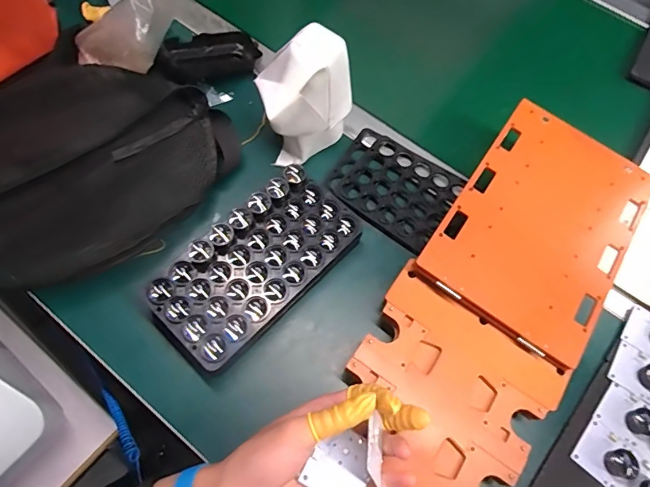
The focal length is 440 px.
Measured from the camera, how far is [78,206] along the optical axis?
423 millimetres

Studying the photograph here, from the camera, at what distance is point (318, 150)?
19.16 inches

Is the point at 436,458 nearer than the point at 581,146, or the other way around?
the point at 436,458

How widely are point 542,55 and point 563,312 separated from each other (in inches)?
17.47

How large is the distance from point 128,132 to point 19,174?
0.108 m

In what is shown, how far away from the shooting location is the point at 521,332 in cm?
37.7

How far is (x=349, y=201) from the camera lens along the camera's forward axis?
1.523ft

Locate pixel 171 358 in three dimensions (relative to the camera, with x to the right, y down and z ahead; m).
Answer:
(-0.140, 0.105, 0.397)

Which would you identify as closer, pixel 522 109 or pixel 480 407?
pixel 480 407

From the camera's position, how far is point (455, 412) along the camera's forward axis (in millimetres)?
361

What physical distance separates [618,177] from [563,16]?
33.0 cm

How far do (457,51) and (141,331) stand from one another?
24.02 inches

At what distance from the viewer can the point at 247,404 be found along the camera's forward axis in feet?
1.267

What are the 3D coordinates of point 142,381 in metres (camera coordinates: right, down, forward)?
(-0.162, 0.122, 0.386)

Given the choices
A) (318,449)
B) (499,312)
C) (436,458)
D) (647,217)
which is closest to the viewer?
(318,449)

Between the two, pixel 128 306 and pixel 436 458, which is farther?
pixel 128 306

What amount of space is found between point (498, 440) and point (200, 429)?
248mm

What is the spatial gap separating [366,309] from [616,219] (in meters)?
0.258

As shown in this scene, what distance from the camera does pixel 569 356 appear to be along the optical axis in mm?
369

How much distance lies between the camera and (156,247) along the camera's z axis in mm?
434

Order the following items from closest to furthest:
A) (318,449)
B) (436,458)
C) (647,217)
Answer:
1. (318,449)
2. (436,458)
3. (647,217)

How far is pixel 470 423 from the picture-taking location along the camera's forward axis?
358 mm

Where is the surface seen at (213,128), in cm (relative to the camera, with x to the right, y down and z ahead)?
(-11.9, -12.3, 46.5)
